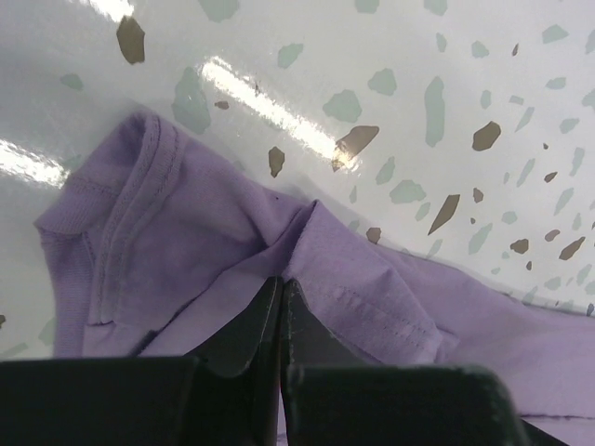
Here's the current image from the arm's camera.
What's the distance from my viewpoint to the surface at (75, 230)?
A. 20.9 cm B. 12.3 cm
B
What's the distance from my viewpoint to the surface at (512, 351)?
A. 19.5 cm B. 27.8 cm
B
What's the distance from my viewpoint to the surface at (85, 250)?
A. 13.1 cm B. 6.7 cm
A
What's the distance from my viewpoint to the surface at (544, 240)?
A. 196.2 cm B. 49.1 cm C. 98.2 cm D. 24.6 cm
D
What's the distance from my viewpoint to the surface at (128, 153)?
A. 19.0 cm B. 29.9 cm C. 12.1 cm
C
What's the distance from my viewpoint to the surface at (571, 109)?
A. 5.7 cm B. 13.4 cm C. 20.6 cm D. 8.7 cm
C
